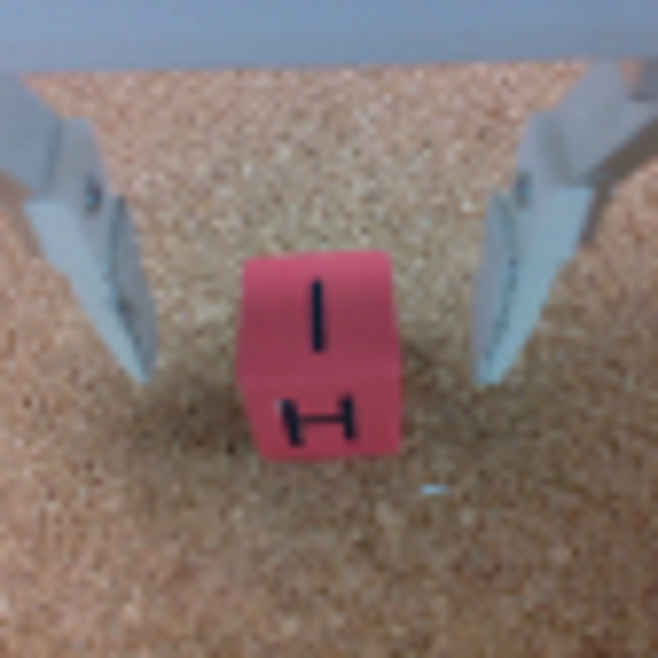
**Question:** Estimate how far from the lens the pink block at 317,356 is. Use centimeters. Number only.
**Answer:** 17.1

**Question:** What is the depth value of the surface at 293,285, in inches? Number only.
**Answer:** 7.2

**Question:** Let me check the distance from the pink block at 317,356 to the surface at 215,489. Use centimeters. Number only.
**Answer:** 4.6

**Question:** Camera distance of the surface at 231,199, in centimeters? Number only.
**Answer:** 24.7

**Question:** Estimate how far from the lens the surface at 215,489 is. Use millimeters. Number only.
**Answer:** 193

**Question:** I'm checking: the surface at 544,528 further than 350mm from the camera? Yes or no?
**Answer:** no

